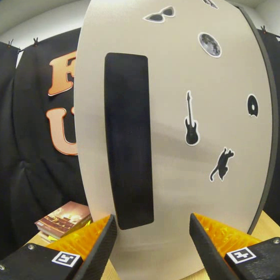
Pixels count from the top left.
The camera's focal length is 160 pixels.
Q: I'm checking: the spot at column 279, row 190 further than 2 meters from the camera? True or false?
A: False.
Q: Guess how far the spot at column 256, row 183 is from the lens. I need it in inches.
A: Maybe 10.0 inches.
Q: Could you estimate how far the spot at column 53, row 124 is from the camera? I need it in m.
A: 0.849 meters or so.
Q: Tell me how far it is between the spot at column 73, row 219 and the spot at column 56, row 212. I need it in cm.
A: Roughly 10.1 centimeters.
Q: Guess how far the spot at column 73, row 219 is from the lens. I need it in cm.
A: I'd estimate 54.2 centimeters.
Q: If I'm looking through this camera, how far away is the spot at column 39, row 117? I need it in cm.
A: I'd estimate 86.8 centimeters.
